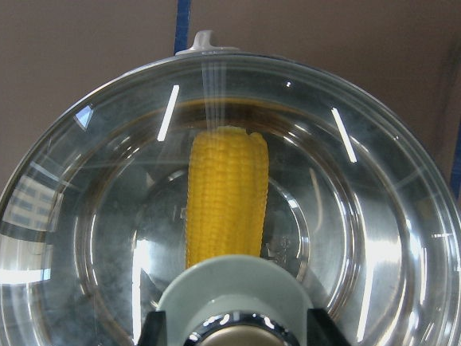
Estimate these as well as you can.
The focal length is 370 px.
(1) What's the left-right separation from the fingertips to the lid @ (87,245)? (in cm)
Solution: 9.5 centimetres left
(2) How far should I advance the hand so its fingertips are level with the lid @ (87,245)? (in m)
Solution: 0.093 metres
